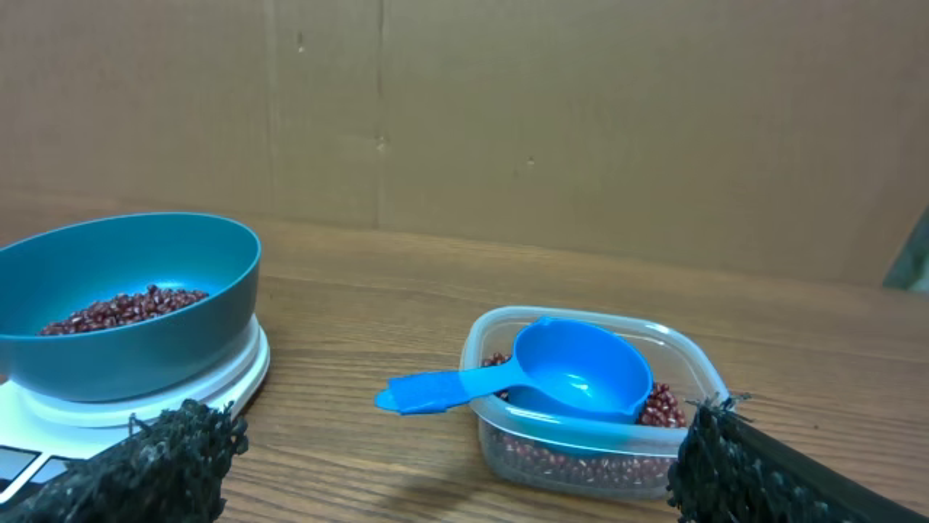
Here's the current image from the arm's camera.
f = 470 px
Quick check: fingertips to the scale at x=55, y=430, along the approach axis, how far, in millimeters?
roughly 136 mm
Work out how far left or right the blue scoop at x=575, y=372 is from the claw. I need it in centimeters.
right 7.8 cm
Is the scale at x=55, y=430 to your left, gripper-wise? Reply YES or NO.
YES
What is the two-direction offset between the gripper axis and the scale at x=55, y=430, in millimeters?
left 241 mm, down 136 mm
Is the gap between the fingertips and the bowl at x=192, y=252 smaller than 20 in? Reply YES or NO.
YES
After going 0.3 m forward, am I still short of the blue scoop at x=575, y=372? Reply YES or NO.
NO
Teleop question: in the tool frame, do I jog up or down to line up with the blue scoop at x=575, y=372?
down
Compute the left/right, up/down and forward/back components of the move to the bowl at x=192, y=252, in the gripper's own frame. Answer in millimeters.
left 221 mm, down 82 mm, forward 277 mm
